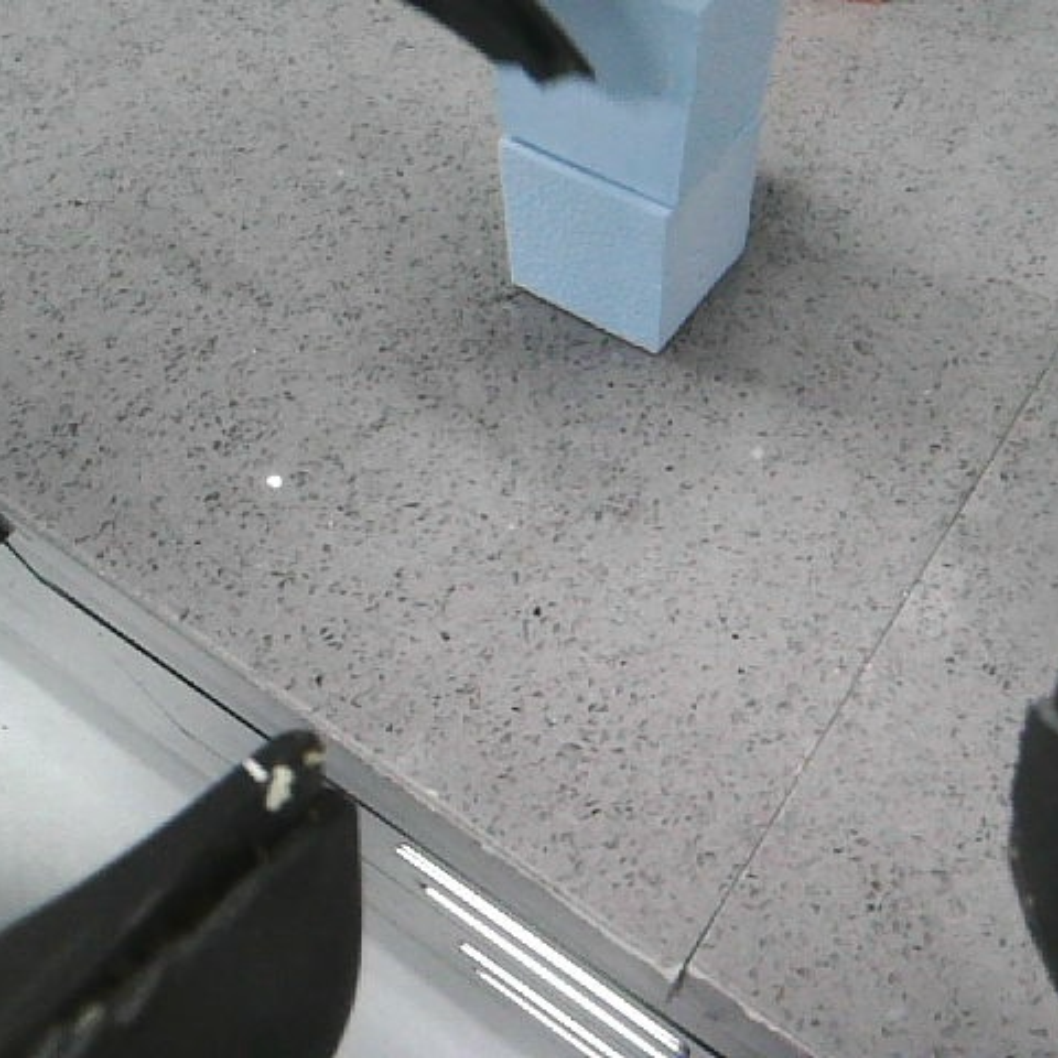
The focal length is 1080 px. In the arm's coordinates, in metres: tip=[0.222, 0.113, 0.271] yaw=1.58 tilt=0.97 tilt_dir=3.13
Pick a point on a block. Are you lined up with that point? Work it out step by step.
Block: pixel (620, 258)
Where the gripper would land, going straight down: (664, 1051)
Offset right in the image ≈ -0.010 m
Offset up in the image ≈ 0.210 m
Image right, in the arm's axes = (cos(yaw), sin(yaw)) = (cos(1.58), sin(1.58)) = (-0.009, 1.000)
Image up, in the arm's axes = (-sin(yaw), cos(yaw)) = (-1.000, -0.009)
Move = offset right · image right + offset up · image up = -0.010 · (-0.009, 1.000) + 0.210 · (-1.000, -0.009) = (-0.210, -0.012) m
Goal = tip + move = (0.222, 0.113) + (-0.210, -0.012) = (0.012, 0.101) m
Distance to move = √((-0.210)² + (-0.012)²) = 0.210 m
Lined up (within 0.02 m)? 0.210 ≥ 0.02, so no
